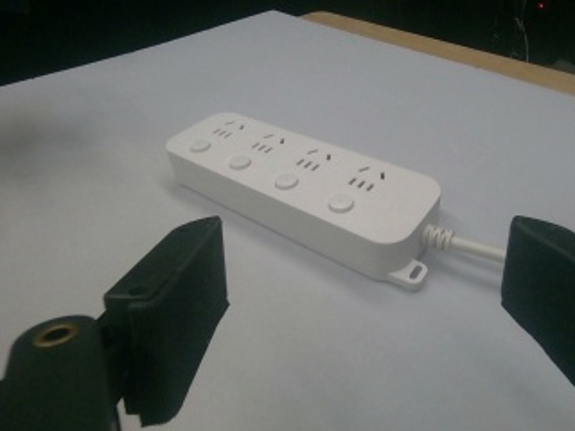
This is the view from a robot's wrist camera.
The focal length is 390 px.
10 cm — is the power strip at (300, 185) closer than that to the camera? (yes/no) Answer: no
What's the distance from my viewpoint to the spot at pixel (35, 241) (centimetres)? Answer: about 28.5 cm
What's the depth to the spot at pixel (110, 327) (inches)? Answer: about 2.7 in
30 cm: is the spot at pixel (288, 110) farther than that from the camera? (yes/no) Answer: yes
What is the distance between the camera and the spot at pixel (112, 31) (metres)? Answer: about 0.636 m
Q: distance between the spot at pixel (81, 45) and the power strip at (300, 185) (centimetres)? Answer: about 54.6 cm
